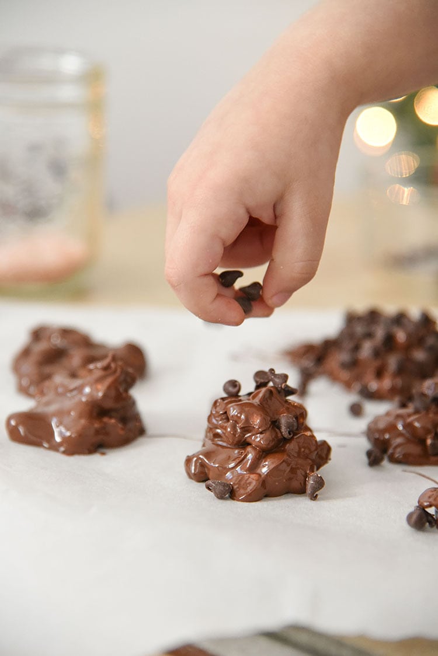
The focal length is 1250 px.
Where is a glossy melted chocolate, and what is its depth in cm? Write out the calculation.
Position in the image: (259, 445)
Endpoints: (188, 456), (326, 442)
Size in pixels = √((326 − 188)² + (456 − 442)²) = 139 px
Physical size ≈ 4.7 cm
Depth = focal length × physical size / size in pixels = 1250 × 4.7 / 139 = 42.3 cm
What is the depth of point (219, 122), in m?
0.401
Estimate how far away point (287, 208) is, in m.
0.398
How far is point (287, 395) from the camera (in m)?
0.438
